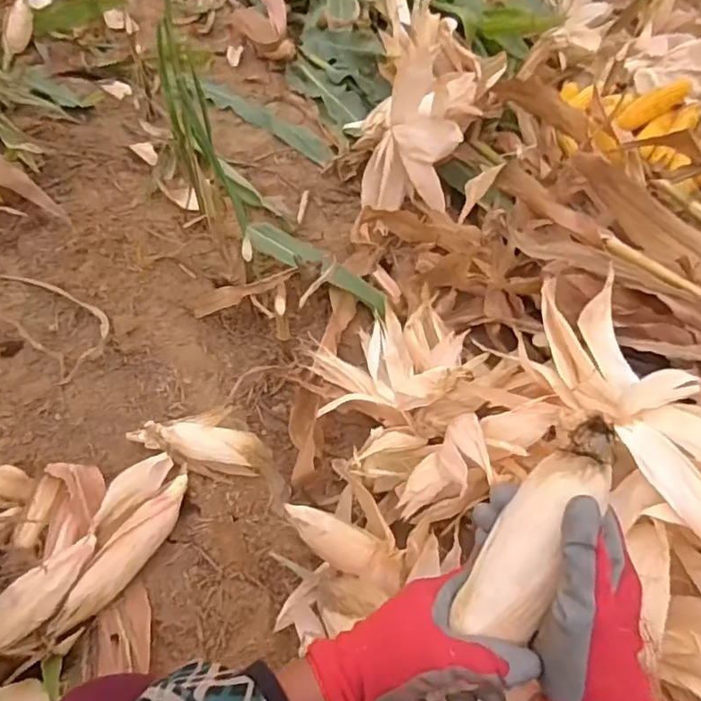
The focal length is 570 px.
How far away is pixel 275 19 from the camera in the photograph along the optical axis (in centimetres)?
211.1

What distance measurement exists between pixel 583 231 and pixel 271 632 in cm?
92.1

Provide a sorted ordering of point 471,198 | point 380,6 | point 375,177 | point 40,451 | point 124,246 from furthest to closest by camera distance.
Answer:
point 380,6, point 375,177, point 124,246, point 471,198, point 40,451

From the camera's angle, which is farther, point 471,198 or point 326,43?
point 326,43

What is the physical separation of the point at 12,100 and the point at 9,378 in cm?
94.8

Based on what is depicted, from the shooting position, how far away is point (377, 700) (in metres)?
0.346

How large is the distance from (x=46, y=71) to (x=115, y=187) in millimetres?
791

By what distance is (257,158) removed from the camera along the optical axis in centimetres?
165.4

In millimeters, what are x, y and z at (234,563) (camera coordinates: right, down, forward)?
(-176, 321, 845)

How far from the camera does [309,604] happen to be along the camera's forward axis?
0.802 meters

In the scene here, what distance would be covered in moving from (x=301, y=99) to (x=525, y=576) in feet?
6.066

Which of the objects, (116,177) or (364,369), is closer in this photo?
(364,369)

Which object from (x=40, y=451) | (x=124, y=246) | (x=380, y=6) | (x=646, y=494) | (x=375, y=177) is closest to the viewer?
(x=646, y=494)

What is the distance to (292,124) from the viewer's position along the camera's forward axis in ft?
5.979

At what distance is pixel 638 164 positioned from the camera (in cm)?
136.2

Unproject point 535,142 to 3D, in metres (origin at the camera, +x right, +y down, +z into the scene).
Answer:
(0.502, -0.568, 1.619)

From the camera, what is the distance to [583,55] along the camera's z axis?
2027mm

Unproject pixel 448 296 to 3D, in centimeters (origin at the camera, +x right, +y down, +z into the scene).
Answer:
(20.8, -11.5, 125.2)

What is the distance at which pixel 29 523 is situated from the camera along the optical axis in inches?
31.50

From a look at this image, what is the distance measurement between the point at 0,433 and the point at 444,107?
1201 mm

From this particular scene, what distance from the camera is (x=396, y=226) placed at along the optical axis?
1410mm

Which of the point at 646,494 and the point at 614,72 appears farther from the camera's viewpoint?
the point at 614,72

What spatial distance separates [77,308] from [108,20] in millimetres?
1701
